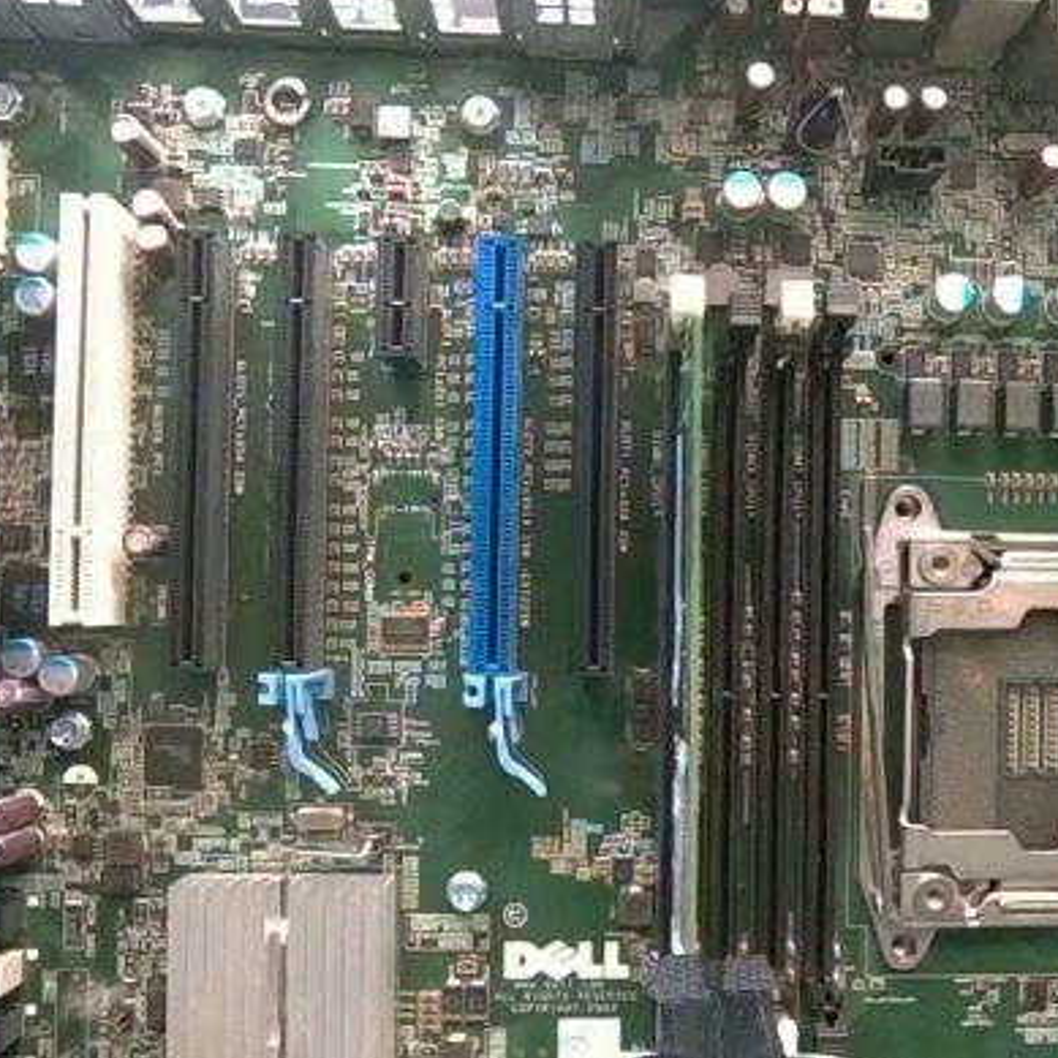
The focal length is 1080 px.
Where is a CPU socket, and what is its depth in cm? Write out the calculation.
Location: (1034, 689)
Edges: (1042, 538), (1046, 927)
Size in the image = √((1046 − 1042)² + (927 − 538)²) = 389 px
True size ≈ 8.4 cm
Depth = focal length × true size ÷ size in the image = 1080 × 8.4 ÷ 389 = 23.3 cm
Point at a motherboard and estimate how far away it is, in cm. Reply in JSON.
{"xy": [577, 526], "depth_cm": 22.8}
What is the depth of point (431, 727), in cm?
22.9
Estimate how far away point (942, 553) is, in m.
0.23
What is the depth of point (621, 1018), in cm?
23.0
